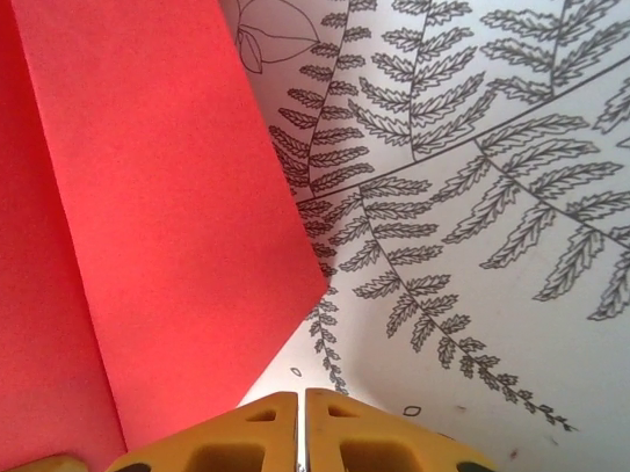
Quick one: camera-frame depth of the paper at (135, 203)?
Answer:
roughly 8.6 centimeters
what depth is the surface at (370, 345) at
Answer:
roughly 9.7 centimeters
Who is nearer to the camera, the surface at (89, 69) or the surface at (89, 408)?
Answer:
the surface at (89, 69)
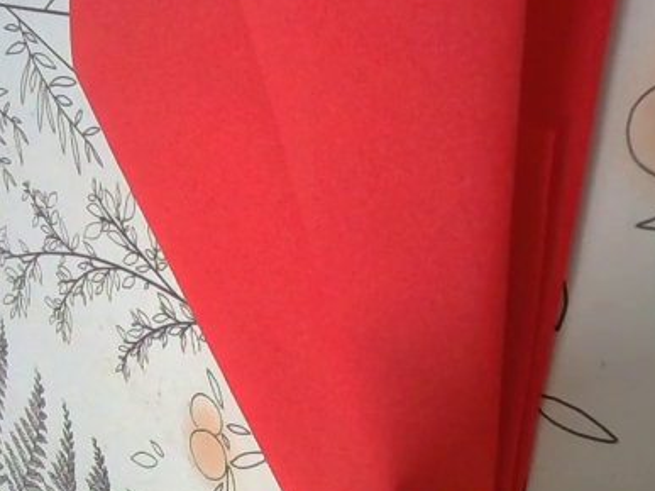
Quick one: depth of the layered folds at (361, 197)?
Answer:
roughly 8.3 centimeters
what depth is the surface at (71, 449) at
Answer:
roughly 15.6 centimeters
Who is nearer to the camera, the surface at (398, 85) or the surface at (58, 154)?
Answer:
the surface at (398, 85)
